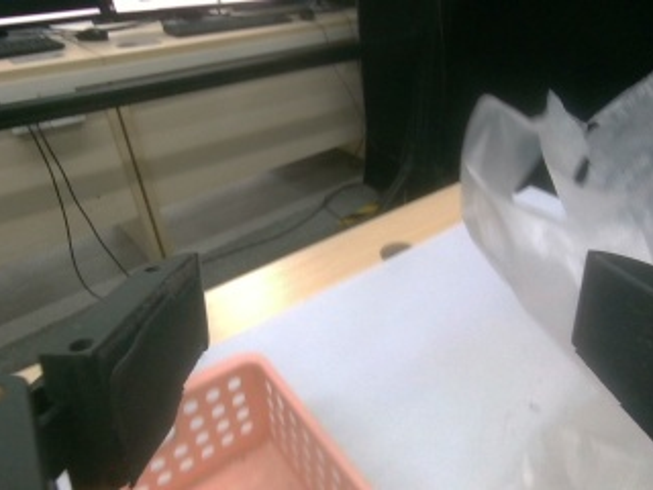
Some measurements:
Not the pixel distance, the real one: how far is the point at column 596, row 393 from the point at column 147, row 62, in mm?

1337 mm

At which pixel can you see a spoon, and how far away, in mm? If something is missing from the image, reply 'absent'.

absent

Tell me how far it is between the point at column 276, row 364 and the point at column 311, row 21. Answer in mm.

1556 mm

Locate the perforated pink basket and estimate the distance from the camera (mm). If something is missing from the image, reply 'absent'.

column 243, row 429, 318 mm

